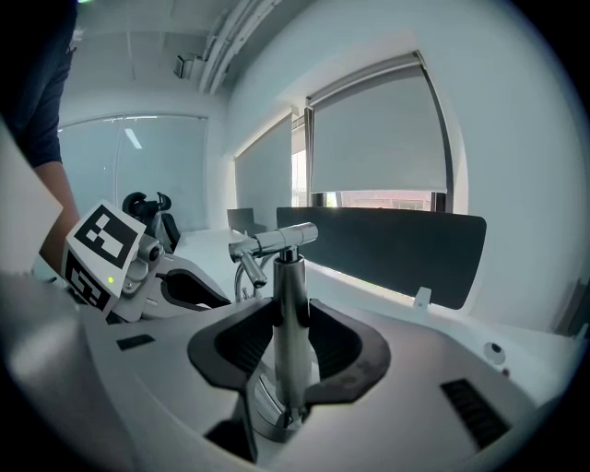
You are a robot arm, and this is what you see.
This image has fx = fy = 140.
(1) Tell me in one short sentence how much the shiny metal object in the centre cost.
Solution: I can't tell its price from the photo.
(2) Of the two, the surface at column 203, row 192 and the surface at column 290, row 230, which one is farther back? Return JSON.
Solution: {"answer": "surface at column 203, row 192"}
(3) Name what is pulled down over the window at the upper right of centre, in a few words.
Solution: A roller blind
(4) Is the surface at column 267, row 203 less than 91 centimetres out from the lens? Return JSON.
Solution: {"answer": false}
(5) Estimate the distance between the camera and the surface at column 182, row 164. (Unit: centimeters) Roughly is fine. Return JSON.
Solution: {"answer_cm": 146}
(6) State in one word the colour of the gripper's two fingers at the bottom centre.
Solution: Black
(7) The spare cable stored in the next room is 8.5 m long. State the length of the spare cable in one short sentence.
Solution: The spare cable is 8.5 m long.
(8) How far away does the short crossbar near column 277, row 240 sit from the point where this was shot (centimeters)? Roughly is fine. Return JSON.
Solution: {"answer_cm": 9}
